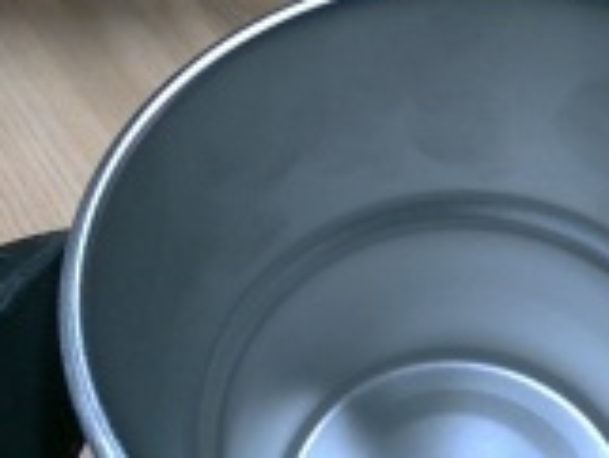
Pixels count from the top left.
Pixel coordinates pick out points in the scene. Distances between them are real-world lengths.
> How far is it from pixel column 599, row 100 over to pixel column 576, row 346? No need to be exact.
About 5 centimetres
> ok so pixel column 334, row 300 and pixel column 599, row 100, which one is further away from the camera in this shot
Pixel column 334, row 300
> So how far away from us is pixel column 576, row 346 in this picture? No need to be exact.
About 13 centimetres
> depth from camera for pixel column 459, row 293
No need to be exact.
About 13 centimetres
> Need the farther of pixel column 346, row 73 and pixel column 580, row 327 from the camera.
Pixel column 580, row 327
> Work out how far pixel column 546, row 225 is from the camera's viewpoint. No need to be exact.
About 12 centimetres
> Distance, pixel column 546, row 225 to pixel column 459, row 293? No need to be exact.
About 2 centimetres
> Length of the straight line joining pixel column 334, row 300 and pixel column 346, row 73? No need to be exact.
About 4 centimetres
